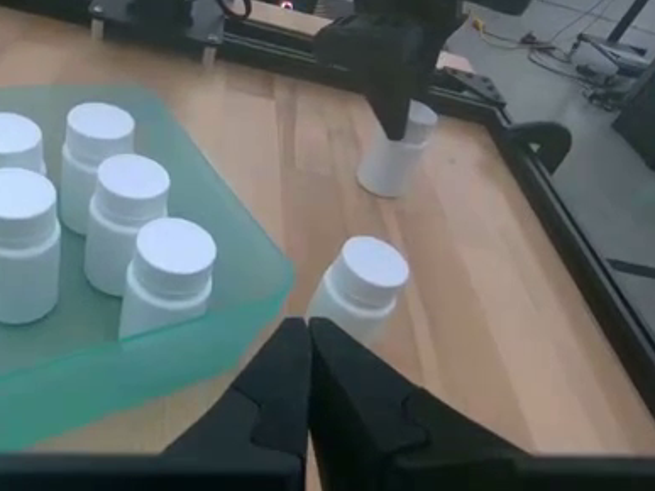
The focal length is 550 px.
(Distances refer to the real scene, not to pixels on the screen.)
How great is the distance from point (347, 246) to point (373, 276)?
0.022m

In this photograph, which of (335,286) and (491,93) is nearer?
(335,286)

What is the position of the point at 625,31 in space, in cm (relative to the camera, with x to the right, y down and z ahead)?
(202.5, -147.0, 417.8)

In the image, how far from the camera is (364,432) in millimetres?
69

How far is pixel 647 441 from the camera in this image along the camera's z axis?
1.197 feet

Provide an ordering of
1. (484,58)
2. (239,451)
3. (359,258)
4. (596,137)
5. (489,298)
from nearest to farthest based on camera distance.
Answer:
(239,451), (359,258), (489,298), (596,137), (484,58)

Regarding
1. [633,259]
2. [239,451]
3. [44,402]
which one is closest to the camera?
[239,451]

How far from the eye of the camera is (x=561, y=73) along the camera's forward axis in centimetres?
407.3

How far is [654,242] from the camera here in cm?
267.0

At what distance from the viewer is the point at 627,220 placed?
2744 millimetres

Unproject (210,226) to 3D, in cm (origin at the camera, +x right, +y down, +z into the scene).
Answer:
(-6.3, -1.0, 29.0)

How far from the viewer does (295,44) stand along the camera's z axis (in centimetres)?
59.6

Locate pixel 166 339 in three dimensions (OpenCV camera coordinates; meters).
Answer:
(-0.066, 0.039, 0.219)

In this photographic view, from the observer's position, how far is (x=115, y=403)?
23.8 cm

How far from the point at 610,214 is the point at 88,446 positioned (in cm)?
286.6

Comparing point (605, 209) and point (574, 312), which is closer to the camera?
point (574, 312)

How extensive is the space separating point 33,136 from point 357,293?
0.180 metres

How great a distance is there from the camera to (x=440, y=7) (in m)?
0.386

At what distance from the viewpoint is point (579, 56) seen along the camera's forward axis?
407.2cm

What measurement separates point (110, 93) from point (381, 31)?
0.543ft

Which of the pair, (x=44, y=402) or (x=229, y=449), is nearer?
(x=229, y=449)

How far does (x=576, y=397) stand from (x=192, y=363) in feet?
0.835

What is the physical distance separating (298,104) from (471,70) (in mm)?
309
